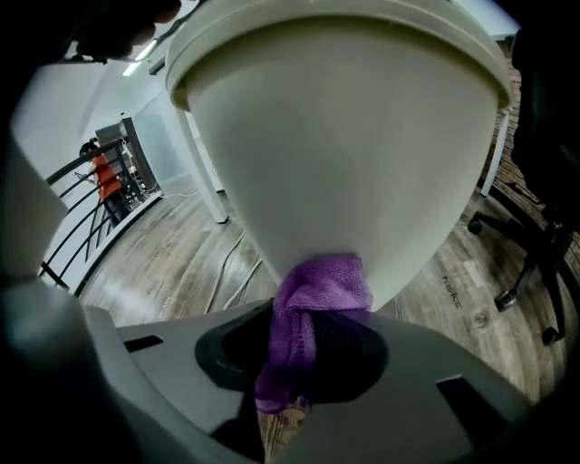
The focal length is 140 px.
Operator: distance from camera to the purple knitted cloth at x=316, y=286?
Robot: Approximately 9.5 cm.
Operator: what is distance of the point at x=181, y=188 to the camera
Robot: Close to 149.3 cm.
Operator: Report the depth value at the point at x=202, y=255.
Robot: Roughly 49.2 cm from the viewpoint.
Operator: What is the distance between the camera and the point at x=288, y=279?
Robot: Depth: 10.0 cm.
Operator: How far away from the viewer does the point at x=187, y=251 sit?
Robot: The depth is 52.2 cm.
Operator: I'd like the distance from the camera to the point at x=225, y=304.
Robot: It's 32.9 cm away.
Operator: Tell me the distance from the camera to the point at x=186, y=237.
Robot: The point at x=186, y=237 sits about 60.6 cm away.
